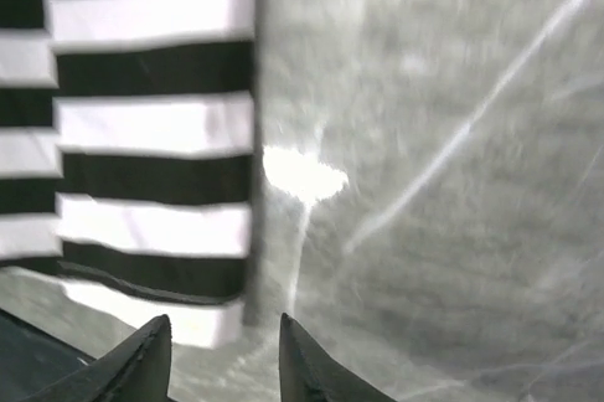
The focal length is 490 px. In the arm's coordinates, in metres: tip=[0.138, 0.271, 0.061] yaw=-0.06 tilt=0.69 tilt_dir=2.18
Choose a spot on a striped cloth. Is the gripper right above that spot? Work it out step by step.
Striped cloth: at (86, 112)
Going straight down, the gripper lands at: (286, 275)
Gap right in the image ≈ -0.081 m
Gap up in the image ≈ 0.060 m
Image right, in the arm's axes = (cos(yaw), sin(yaw)) = (cos(-0.06), sin(-0.06)) = (0.998, -0.060)
Image up, in the arm's axes = (-sin(yaw), cos(yaw)) = (0.060, 0.998)
Move = gap right × image right + gap up × image up = -0.081 × (0.998, -0.060) + 0.060 × (0.060, 0.998) = (-0.077, 0.065) m
Target = tip + move = (0.138, 0.271) + (-0.077, 0.065) = (0.061, 0.336) m
Distance to move = √((-0.077)² + 0.065²) = 0.101 m
Lined up (within 0.02 m)? 0.101 ≥ 0.02, so no
